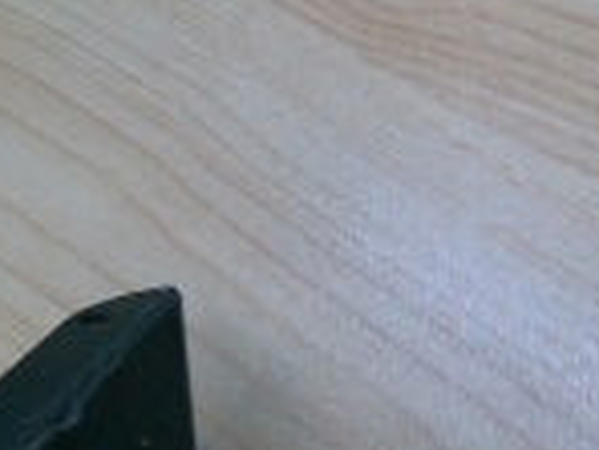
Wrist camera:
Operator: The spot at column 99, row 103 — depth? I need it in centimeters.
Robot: 13.6
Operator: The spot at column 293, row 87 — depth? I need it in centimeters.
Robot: 13.3
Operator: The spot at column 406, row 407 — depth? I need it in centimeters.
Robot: 10.3
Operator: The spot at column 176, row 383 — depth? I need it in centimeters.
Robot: 8.6
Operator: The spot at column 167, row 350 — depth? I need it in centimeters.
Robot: 8.6
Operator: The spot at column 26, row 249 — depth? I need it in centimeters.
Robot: 12.4
